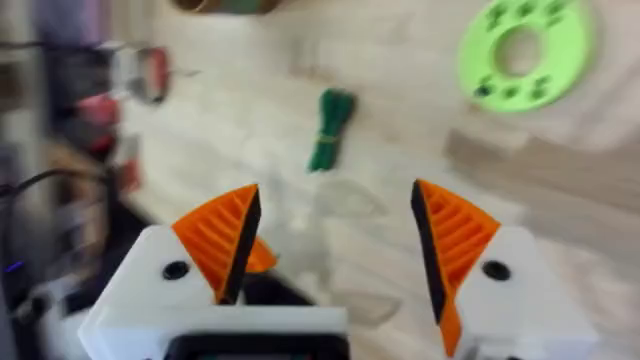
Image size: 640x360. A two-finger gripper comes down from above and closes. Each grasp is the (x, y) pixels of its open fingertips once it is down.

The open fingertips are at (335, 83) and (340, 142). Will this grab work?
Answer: No

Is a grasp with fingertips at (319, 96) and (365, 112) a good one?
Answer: Yes

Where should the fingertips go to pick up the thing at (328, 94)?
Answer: [[318, 100], [359, 127]]

